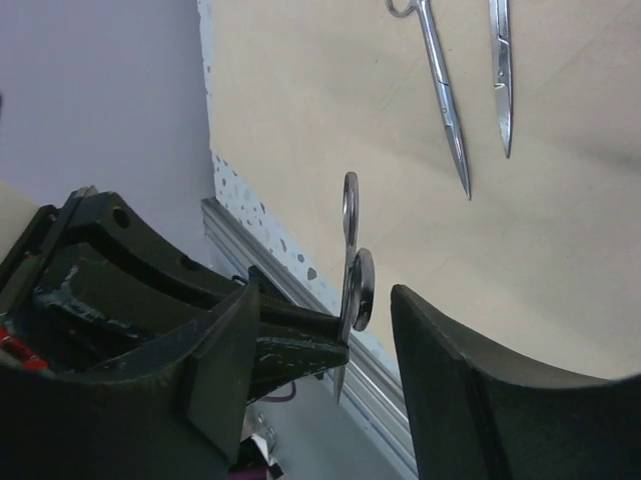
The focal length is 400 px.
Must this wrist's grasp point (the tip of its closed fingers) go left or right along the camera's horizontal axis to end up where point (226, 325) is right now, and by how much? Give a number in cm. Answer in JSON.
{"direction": "left", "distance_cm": 2.5}

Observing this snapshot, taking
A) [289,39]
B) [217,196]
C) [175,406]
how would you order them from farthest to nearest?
[217,196], [289,39], [175,406]

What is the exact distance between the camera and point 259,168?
19.62 inches

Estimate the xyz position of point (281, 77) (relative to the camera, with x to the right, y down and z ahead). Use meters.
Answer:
(-0.047, -0.172, 0.399)

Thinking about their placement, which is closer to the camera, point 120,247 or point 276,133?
point 120,247

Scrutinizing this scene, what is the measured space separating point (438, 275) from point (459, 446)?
240 mm

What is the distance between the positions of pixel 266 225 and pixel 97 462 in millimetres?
494

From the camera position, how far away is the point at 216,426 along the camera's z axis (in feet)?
0.31

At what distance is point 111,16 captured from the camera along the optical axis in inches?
19.76

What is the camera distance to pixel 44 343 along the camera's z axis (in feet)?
0.37

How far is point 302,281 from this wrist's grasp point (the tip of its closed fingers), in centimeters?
35.9

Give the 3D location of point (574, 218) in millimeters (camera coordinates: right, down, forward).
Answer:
(134, -15, 212)

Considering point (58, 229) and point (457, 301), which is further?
point (457, 301)

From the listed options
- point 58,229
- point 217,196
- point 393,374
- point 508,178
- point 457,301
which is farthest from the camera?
point 217,196

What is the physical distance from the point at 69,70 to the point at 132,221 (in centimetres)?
49.4

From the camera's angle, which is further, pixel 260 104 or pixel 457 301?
pixel 260 104

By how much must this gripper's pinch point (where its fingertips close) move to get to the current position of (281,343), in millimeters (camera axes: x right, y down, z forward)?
(-18, 23, 17)

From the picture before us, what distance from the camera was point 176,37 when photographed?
1.827 ft

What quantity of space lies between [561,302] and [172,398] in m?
0.23

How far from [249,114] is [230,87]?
0.05 metres

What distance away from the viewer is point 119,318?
123 mm

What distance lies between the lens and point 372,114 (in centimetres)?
31.2

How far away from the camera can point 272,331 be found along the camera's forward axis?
0.17 m

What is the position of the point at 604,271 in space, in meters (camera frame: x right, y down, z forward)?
(0.147, 0.013, 0.208)

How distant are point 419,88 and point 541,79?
0.275 ft

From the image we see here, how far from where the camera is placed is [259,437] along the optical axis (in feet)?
2.88

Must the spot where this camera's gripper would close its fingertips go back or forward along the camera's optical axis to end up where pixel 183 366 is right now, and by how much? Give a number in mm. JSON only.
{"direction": "back", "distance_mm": 74}
